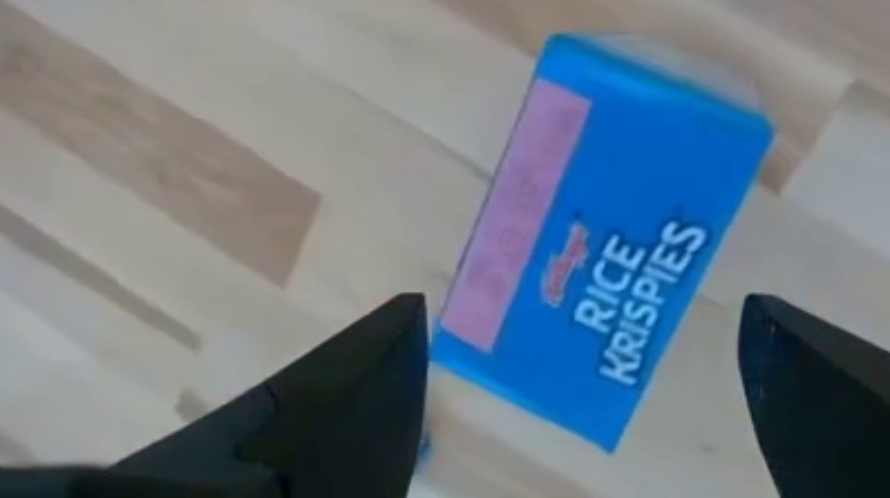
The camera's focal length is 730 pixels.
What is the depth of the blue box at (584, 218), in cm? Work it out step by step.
Actual span: about 4.1 cm
Endpoints: (497, 175), (701, 276)
Span in pixels = sqrt((701 - 497)^2 + (276 - 175)^2) = 228 px
Distance = focal length * actual span / span in pixels = 730 * 4.1 / 228 = 13.1 cm
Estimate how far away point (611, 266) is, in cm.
13.0
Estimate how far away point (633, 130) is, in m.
0.124
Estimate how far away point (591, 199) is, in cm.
12.9
